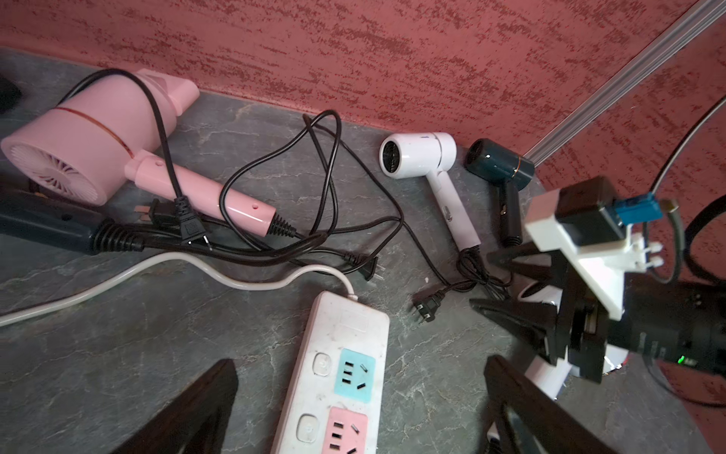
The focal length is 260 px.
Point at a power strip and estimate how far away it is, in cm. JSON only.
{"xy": [331, 410], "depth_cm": 20.5}
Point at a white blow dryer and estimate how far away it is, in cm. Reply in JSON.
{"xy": [414, 155], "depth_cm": 38.4}
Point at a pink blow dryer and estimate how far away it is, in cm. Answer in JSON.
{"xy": [84, 147], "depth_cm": 20.3}
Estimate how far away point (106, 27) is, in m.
0.30
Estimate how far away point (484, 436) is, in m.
0.27
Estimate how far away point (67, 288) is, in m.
0.20
